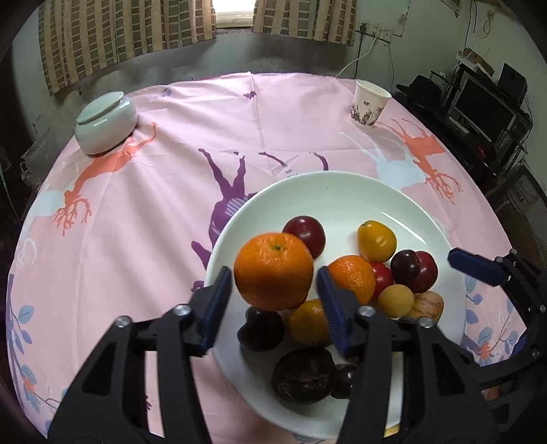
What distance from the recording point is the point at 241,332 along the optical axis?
0.423 ft

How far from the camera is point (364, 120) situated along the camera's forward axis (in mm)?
343

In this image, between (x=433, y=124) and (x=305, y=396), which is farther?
(x=433, y=124)

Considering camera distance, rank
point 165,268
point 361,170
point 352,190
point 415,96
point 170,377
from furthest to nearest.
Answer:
point 415,96 → point 361,170 → point 352,190 → point 165,268 → point 170,377

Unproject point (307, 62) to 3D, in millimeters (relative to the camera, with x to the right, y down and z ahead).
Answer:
(170, -776, 835)

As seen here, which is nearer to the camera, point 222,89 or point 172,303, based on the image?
point 172,303

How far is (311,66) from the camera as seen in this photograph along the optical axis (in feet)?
2.801

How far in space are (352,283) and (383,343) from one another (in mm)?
86

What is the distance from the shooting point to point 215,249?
0.160 meters

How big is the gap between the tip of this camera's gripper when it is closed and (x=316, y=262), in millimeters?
73

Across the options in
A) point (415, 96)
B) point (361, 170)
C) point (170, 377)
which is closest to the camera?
point (170, 377)

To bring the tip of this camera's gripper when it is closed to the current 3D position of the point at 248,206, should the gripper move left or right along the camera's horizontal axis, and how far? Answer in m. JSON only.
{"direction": "left", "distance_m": 0.022}

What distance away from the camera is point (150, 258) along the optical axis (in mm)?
183

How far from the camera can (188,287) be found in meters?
0.170

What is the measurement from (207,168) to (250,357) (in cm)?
21.9

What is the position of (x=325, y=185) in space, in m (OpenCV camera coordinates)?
(0.057, -0.033, 0.219)

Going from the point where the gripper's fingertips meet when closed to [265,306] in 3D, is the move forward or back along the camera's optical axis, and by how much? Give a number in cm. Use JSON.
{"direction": "back", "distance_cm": 2.5}

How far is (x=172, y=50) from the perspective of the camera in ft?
2.116

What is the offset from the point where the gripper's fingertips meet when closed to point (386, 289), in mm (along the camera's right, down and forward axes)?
(88, 22, 9)

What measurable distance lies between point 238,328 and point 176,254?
0.093 meters

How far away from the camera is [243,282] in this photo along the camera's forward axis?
0.339 feet

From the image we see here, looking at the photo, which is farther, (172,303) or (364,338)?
(172,303)

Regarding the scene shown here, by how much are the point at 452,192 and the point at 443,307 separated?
248 mm

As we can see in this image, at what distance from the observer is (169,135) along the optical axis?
295mm

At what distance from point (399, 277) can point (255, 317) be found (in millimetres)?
120

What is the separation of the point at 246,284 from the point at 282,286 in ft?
0.059

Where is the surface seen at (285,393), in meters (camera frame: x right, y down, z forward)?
(0.008, 0.119, 0.104)
